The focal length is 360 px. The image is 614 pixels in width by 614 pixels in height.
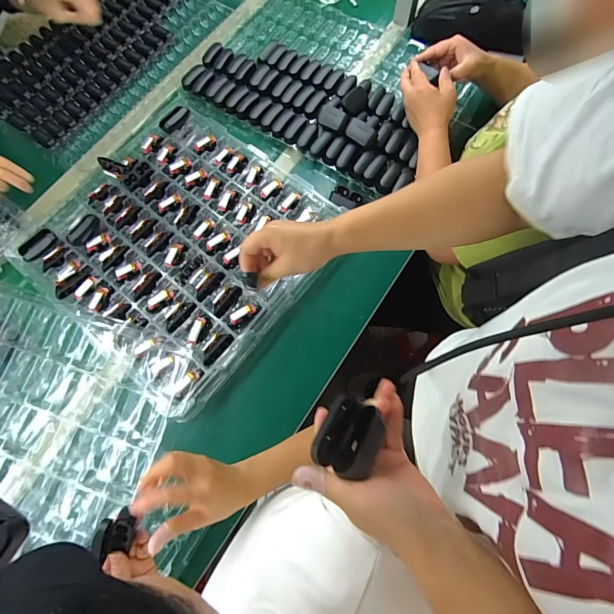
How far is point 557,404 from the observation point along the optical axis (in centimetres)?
22.6

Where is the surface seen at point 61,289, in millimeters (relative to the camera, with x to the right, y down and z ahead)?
(-416, -31, 614)

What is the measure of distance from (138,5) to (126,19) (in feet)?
0.18

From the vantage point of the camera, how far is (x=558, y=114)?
0.917ft

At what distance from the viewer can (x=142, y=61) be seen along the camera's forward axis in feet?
2.62

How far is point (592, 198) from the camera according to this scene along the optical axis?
257 mm

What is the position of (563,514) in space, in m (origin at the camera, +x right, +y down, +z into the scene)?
(0.144, 0.116, 0.213)

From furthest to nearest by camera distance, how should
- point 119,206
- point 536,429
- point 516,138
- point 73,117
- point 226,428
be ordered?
1. point 73,117
2. point 119,206
3. point 226,428
4. point 516,138
5. point 536,429

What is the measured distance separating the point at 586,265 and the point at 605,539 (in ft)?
0.53

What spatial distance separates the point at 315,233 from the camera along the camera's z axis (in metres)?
0.40

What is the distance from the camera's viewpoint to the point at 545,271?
298mm

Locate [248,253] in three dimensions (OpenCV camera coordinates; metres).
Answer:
(-0.070, -0.064, 0.427)

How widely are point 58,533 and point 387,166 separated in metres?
0.81

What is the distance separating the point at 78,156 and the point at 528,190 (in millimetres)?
841

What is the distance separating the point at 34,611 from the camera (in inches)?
8.36

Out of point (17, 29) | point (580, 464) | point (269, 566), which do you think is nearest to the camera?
point (580, 464)

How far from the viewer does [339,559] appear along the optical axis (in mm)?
343

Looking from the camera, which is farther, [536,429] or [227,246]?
[227,246]

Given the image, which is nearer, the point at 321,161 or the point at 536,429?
the point at 536,429

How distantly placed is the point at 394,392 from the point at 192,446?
1.250 ft

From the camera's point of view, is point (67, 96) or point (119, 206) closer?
point (119, 206)

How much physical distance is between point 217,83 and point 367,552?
86.5cm

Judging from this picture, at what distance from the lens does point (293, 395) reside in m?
0.64
